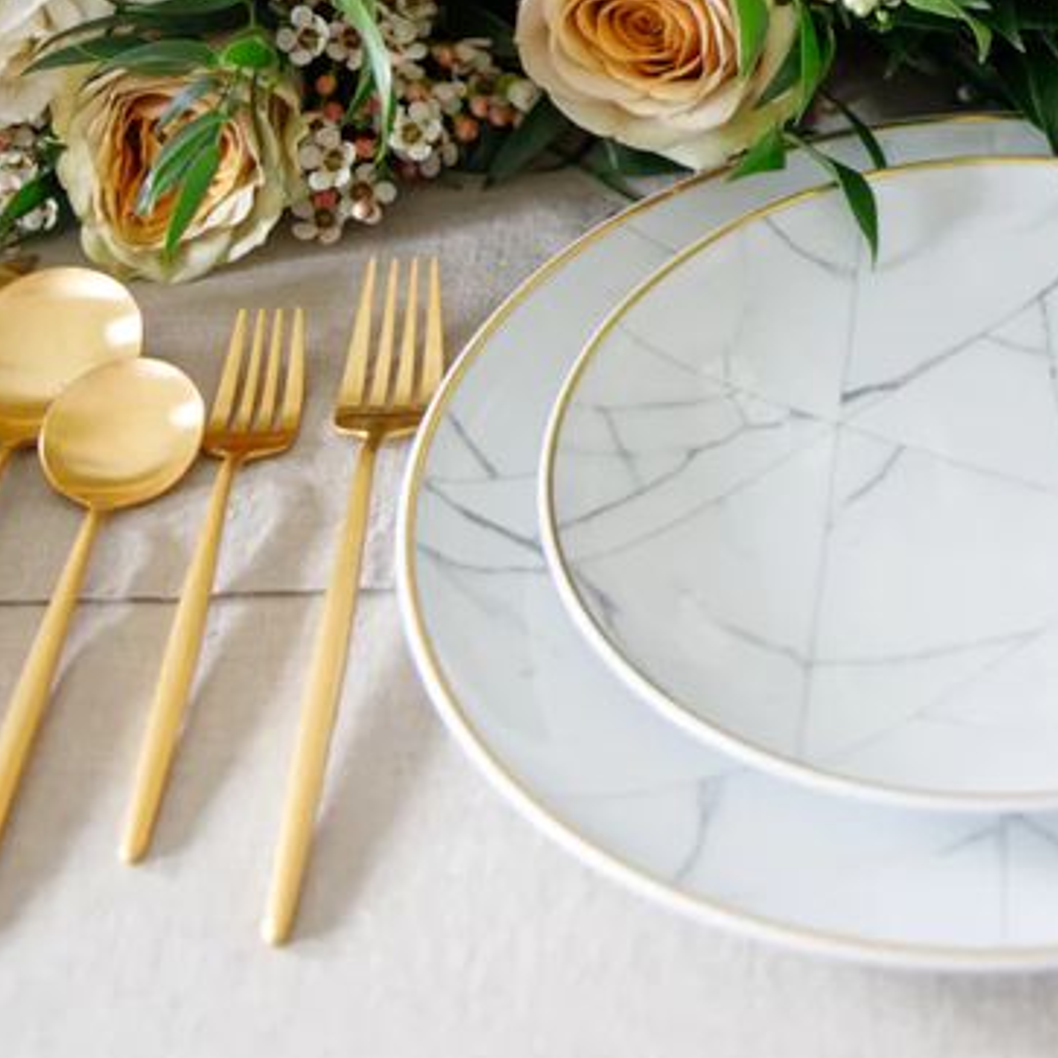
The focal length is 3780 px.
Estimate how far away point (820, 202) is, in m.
0.96
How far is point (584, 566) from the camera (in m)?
0.85
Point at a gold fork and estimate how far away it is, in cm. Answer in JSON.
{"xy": [368, 418], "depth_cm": 91.5}
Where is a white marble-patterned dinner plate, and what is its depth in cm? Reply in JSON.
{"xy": [983, 861], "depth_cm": 78.9}
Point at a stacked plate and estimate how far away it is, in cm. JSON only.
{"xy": [995, 546], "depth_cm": 86.3}
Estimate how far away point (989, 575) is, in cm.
85.5
